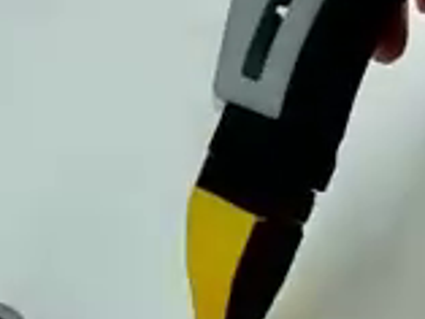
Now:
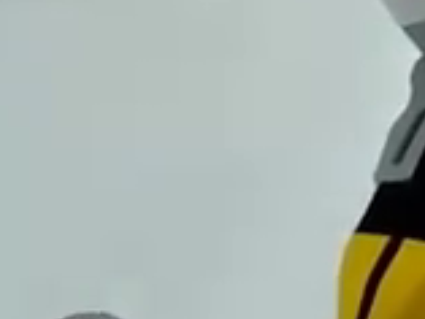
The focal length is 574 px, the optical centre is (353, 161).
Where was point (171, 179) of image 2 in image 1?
[70, 121]
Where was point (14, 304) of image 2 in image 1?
out of view
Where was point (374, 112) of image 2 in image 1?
hidden
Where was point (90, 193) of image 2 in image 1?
out of view
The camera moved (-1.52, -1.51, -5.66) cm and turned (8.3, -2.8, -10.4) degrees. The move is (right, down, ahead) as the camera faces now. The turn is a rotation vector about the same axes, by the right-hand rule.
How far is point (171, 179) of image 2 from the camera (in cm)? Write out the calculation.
Match in image 1: (70, 121)
Lens distortion: too large to triangulate
Depth ≈ 29.8 cm
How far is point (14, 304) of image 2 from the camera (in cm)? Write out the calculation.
Match in image 1: out of view, so can't triangulate
Depth ≈ 21.7 cm
